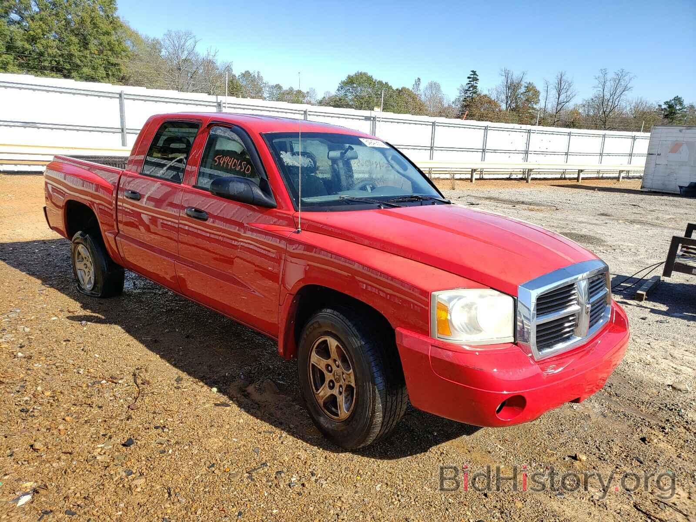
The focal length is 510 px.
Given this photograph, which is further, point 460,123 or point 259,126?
point 460,123

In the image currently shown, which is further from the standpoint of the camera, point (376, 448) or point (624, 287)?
point (624, 287)

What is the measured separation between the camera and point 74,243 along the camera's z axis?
18.0 feet

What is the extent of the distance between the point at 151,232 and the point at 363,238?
2.23 meters

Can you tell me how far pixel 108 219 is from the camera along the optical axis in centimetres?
484

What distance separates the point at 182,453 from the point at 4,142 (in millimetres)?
17544

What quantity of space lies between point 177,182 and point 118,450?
6.92ft

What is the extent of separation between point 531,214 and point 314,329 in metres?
11.8

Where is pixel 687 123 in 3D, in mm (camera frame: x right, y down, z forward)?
(37446, -15204, 56312)

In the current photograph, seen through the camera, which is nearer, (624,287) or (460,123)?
(624,287)

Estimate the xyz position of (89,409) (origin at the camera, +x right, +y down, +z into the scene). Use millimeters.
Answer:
(-1671, 957, 3295)

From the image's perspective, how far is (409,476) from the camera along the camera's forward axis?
283 cm

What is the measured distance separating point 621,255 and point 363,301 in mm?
7610

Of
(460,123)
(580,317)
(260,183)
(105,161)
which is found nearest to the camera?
(580,317)

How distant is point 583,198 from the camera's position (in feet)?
63.4

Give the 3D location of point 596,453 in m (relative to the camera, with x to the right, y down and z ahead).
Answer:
(1.51, 1.17, 3.10)

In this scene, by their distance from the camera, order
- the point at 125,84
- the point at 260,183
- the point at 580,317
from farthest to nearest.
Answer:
1. the point at 125,84
2. the point at 260,183
3. the point at 580,317

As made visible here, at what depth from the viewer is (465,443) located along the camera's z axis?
3191 millimetres

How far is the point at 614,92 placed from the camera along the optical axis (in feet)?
201

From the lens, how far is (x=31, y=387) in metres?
3.51

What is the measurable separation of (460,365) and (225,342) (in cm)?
263

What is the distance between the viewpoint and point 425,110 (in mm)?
49969

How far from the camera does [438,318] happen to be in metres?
2.46
